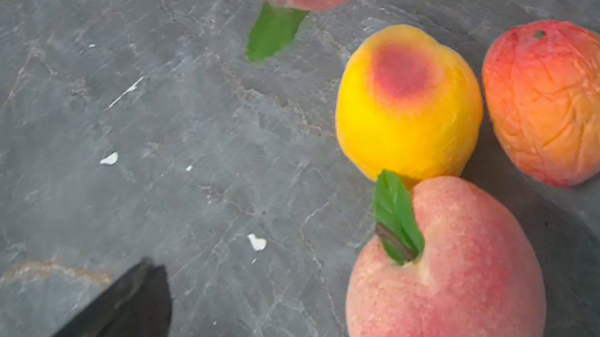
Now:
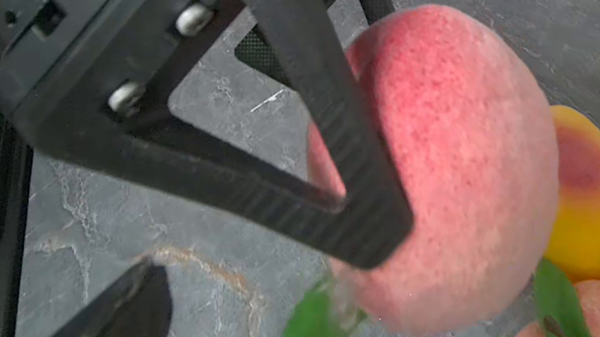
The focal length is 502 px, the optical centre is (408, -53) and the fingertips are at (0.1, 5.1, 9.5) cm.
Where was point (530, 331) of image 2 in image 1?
[370, 244]
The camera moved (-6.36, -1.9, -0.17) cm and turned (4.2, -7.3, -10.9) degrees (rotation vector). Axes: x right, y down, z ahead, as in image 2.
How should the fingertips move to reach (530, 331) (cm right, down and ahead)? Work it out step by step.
In image 1: (370, 244)
Lens distortion: small
With the camera's turn undone = (370, 244) rotated by (-4.2, 7.3, 10.9) degrees = (372, 286)
Shift in x = 372 - 530 = -158 px
Pixels from centre = 372 - 408 = -36 px
Depth = (focal length · move right - pixels from centre · move ahead) / shift = (502 · (-6.36) - (-36) · (-0.17)) / (-158) = (-3192.72 - 6.12) / (-158) = -3198.84 / (-158) = 20.2 cm
Right of the camera ≈ 4.9 cm
Down from the camera ≈ 14.4 cm
Offset = (right, down, depth) - fingertips = (4.9, 14.4, 20.2) - (0.1, 5.1, 9.5) = (4.8, 9.3, 10.7) cm
Would closing now pinch that exact spot? no
